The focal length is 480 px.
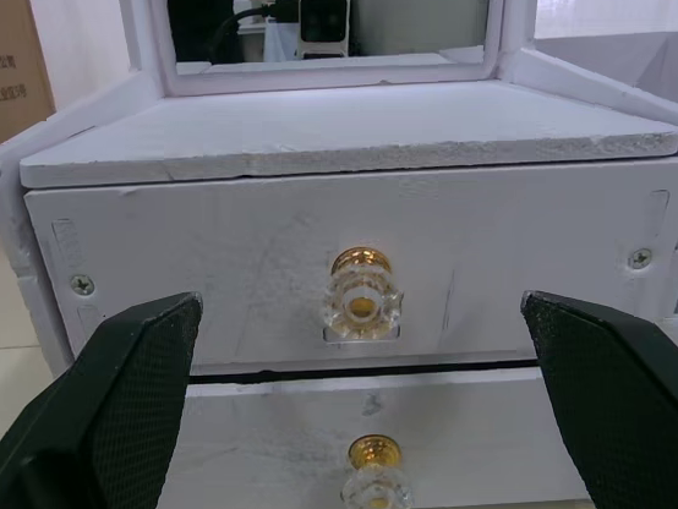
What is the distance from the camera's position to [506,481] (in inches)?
5.55

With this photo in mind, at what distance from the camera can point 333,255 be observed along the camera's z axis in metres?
0.113

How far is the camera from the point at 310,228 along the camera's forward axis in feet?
0.362

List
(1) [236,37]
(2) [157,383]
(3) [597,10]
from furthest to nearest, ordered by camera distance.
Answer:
(3) [597,10] → (1) [236,37] → (2) [157,383]

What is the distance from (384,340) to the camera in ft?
0.401

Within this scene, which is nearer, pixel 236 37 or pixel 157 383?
pixel 157 383

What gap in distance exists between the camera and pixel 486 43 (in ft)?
0.687

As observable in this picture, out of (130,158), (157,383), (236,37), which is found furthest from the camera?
(236,37)

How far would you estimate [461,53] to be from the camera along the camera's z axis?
0.693 ft

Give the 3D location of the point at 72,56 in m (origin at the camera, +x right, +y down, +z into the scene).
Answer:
(-0.344, -0.255, 0.602)

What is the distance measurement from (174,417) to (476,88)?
0.549 ft

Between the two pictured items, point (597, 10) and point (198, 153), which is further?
point (597, 10)

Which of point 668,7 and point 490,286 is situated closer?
point 490,286

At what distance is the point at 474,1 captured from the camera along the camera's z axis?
0.681ft

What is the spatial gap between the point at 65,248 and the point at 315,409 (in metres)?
0.074

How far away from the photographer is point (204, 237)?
110 mm

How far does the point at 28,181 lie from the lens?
103 mm

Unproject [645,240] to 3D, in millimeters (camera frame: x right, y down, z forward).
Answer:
(72, -3, 115)

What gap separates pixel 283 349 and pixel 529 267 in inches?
2.49

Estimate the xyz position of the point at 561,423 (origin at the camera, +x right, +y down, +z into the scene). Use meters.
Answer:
(0.041, 0.031, 0.089)

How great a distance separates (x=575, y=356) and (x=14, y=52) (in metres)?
0.564

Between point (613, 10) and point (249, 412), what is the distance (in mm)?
744

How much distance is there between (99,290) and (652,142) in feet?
0.434
